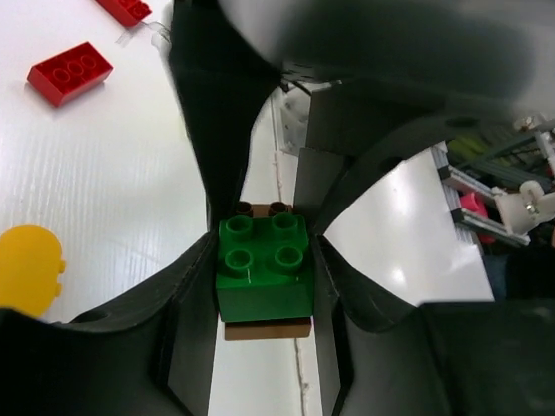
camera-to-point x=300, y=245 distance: 13.3 cm.
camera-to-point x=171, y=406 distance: 8.1 cm.
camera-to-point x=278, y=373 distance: 39.1 cm.
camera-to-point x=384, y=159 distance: 12.0 cm.
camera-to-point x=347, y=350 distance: 6.6 cm.
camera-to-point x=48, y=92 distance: 32.2 cm.
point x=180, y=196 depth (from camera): 38.7 cm.
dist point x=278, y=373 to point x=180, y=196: 20.1 cm.
